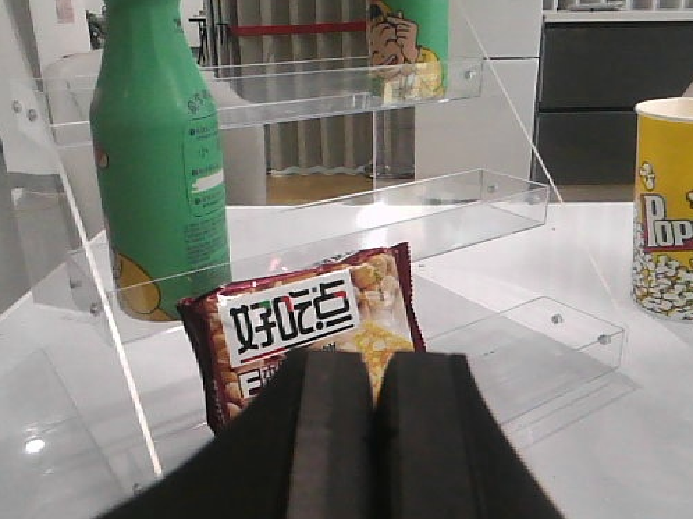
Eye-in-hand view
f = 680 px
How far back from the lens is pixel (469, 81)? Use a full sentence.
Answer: The estimated depth of pixel (469, 81) from the camera is 22 in.
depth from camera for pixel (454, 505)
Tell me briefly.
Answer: The image puts pixel (454, 505) at a depth of 3 in.
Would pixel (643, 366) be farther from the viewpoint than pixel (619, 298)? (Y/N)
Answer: N
